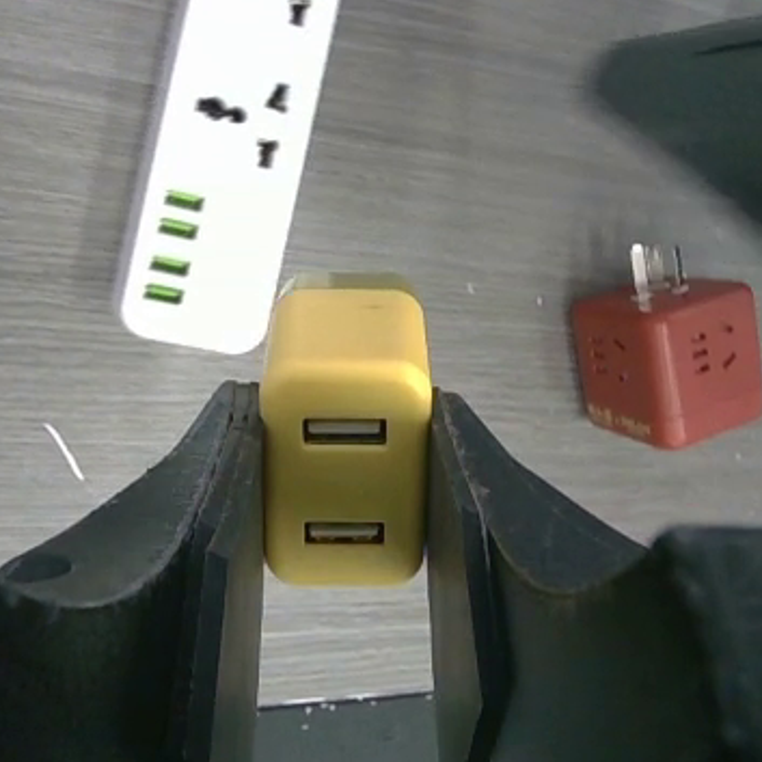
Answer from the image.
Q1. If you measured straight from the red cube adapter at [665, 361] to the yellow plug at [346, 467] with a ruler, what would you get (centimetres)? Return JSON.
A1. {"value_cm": 23.0}

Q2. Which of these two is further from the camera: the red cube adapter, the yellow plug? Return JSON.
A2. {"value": "red cube adapter"}

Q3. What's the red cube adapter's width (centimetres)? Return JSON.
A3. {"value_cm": 7.4}

